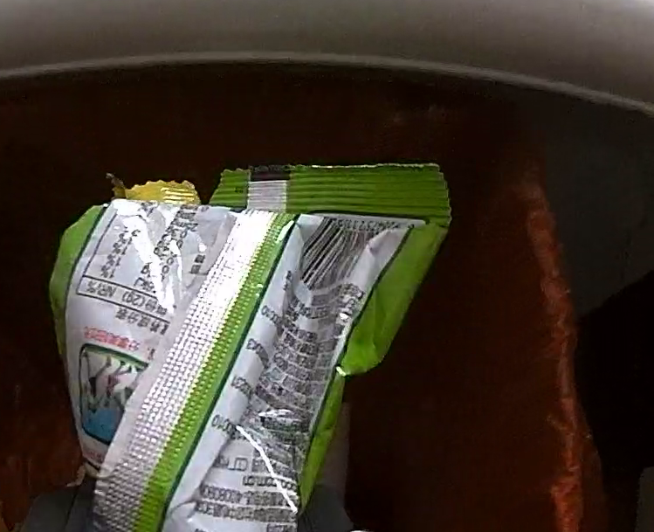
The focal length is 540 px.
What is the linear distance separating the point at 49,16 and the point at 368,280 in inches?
4.19

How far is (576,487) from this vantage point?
4.62 inches

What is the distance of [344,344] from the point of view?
0.309 ft

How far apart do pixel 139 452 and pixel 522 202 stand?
12.8cm

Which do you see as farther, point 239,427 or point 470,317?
point 470,317

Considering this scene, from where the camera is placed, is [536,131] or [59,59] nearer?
[59,59]

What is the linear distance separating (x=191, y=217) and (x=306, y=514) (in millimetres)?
58

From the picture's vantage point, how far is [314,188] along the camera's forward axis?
0.12 m

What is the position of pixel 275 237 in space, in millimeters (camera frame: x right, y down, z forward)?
(-9, -5, 98)

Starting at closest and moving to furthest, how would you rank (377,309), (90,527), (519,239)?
(90,527) < (377,309) < (519,239)

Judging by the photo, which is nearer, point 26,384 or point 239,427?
point 239,427

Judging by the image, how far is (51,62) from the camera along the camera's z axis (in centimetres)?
12.7

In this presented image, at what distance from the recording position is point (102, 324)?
8.9 cm

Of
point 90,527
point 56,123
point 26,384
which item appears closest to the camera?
point 90,527

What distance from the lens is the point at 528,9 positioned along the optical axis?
11.7 centimetres

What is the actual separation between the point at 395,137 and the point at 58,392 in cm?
35.2

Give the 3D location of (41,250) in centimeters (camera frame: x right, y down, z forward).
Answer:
(-15.3, -1.1, 26.2)

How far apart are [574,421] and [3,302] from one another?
34.2 cm

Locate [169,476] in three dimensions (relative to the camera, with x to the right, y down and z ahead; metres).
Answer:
(-0.023, 0.032, 0.075)

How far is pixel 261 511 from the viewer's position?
0.07m

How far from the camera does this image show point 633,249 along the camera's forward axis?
0.27 meters

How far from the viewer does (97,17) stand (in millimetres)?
119

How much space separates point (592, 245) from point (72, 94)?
0.25m
